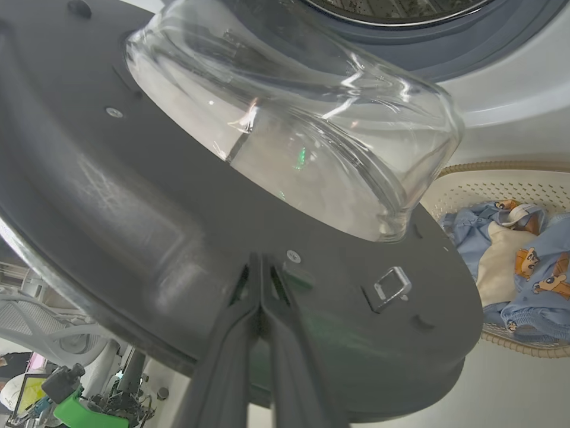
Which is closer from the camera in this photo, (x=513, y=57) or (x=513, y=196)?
(x=513, y=57)

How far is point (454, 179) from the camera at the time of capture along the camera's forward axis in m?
0.516

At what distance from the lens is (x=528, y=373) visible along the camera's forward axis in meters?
0.443

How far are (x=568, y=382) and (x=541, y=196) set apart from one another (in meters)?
0.248

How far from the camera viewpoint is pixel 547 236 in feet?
1.376

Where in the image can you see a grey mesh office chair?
[8, 315]

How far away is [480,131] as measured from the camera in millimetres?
398

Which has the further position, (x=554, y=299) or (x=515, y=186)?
(x=515, y=186)

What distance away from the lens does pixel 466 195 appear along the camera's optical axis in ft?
1.762

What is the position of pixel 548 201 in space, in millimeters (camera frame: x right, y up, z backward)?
(368, 18, -446)

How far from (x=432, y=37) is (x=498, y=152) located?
18.1 centimetres

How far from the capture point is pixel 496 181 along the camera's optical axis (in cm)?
47.6

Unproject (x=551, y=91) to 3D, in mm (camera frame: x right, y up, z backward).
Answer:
(256, 118, -302)

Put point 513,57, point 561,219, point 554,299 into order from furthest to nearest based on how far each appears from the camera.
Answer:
point 561,219, point 554,299, point 513,57

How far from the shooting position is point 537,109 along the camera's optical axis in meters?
0.329

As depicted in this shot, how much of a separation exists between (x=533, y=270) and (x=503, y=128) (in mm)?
196

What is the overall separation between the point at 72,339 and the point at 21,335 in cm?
12.4

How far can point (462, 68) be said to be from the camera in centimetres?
32.0
